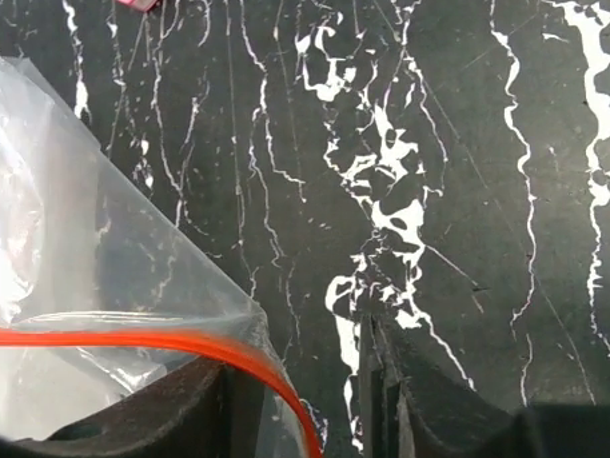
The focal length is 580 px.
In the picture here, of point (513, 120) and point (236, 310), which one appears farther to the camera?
point (236, 310)

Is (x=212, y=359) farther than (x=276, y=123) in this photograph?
No

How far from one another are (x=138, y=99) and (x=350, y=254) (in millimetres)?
177

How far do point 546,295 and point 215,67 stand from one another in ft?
0.73

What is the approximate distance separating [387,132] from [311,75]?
5.5 centimetres

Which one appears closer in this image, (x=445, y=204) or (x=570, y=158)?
(x=570, y=158)

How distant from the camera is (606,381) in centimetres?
23.6

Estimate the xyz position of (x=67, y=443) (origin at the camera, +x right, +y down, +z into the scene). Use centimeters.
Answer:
(-3.0, 2.7, 7.3)

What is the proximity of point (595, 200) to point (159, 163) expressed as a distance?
0.25 meters

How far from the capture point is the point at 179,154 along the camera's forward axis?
359mm

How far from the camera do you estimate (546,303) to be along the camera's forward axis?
250 mm

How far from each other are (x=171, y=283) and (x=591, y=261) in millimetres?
237

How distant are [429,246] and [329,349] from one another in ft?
0.26

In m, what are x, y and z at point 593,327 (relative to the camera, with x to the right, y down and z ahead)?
(0.125, 0.043, 0.240)

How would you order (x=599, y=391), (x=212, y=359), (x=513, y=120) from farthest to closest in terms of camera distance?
(x=513, y=120)
(x=599, y=391)
(x=212, y=359)

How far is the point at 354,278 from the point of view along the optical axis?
0.977 feet

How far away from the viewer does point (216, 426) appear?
0.11m

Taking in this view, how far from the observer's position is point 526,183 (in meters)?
0.26

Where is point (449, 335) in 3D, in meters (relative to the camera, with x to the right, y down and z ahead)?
(0.069, 0.051, 0.272)

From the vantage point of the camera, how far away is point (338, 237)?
0.994ft

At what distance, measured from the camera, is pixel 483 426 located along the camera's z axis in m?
0.07

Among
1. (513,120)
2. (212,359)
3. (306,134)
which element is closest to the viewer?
(212,359)

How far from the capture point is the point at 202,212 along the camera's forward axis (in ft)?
1.15
